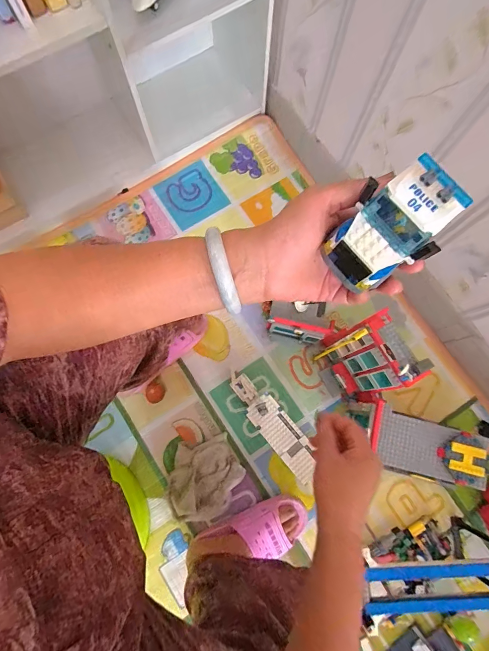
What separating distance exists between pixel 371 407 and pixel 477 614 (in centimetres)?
48.7

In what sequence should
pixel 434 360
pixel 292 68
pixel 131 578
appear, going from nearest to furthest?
pixel 131 578
pixel 292 68
pixel 434 360

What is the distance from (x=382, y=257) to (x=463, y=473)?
1.887ft

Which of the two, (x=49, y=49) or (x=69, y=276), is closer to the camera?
(x=69, y=276)

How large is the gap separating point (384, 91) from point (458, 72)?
0.440 feet

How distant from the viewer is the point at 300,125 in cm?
80.7

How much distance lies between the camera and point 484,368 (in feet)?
2.38

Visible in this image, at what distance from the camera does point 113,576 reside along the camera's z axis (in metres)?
0.31

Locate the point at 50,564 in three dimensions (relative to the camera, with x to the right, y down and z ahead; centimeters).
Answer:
(-15.4, 19.0, 27.4)

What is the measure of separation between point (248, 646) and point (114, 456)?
46.7cm

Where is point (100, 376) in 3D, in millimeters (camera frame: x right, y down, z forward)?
(-156, 56, 372)

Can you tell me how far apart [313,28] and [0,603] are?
843 millimetres

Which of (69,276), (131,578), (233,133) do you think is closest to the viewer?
(69,276)

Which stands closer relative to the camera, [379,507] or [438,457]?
[438,457]

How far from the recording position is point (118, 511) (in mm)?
368

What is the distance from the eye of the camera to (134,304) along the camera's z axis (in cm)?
27.9

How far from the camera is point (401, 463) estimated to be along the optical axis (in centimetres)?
64.1

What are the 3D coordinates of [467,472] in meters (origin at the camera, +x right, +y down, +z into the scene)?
(0.402, 0.265, 0.622)

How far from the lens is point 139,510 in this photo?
0.71m

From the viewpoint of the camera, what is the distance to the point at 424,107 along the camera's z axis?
1.689 feet

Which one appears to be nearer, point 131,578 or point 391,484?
point 131,578

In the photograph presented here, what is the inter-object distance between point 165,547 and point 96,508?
458mm

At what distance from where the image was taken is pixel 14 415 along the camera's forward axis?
353 millimetres
